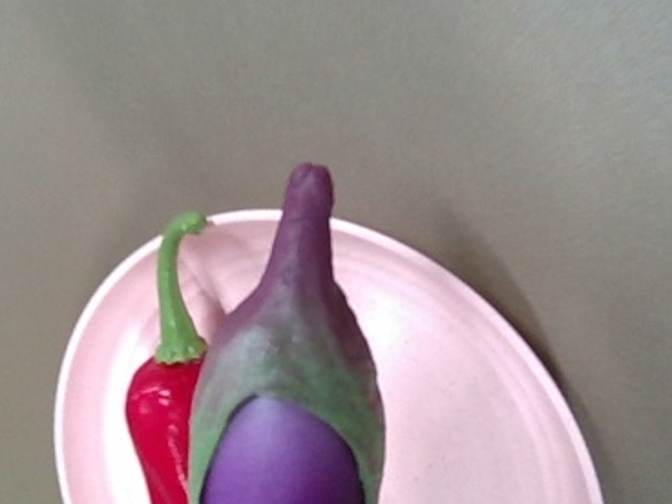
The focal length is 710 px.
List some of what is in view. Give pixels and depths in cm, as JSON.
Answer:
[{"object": "long purple eggplant", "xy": [283, 420], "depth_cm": 12.6}, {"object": "pale pink plate", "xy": [488, 439], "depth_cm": 21.5}, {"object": "red chili pepper", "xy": [163, 420], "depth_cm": 22.2}]

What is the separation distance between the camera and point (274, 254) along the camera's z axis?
0.142 m

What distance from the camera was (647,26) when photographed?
188 mm

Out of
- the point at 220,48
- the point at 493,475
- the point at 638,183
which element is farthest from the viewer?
the point at 220,48

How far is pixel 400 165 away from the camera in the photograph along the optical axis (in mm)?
220

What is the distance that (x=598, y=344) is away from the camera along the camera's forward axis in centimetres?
20.4

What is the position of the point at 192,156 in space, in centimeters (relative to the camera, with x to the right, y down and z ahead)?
(-5.0, -3.3, 25.0)

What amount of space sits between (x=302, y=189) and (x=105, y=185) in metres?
0.144

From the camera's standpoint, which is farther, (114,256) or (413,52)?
(114,256)

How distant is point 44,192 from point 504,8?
0.606 ft

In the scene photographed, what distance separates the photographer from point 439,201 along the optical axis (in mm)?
217

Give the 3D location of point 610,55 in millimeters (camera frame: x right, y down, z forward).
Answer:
(73, -52, 193)

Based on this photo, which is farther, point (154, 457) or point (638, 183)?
point (154, 457)

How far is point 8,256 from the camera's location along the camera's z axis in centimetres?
29.4

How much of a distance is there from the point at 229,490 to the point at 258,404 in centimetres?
1.7

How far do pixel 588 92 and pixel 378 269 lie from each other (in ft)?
0.249

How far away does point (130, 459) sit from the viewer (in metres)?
0.269

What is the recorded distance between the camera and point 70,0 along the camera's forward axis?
26.1 cm
